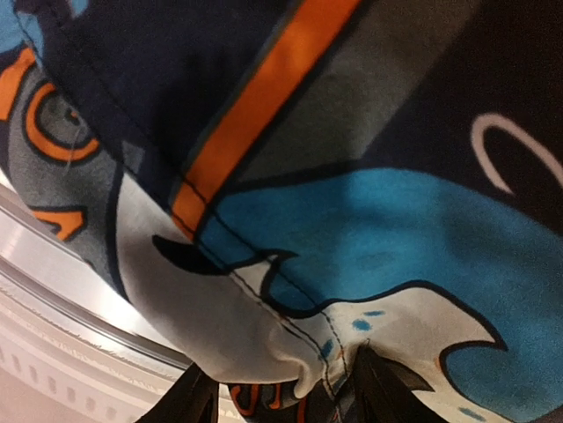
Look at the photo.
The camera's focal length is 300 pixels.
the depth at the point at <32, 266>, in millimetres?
74 millimetres
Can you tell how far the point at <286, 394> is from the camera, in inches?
3.1 inches
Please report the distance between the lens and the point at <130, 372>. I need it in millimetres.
93 millimetres
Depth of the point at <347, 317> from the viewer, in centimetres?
7.8 centimetres
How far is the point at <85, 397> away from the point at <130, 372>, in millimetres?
46 millimetres
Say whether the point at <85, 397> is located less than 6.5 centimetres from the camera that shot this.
No
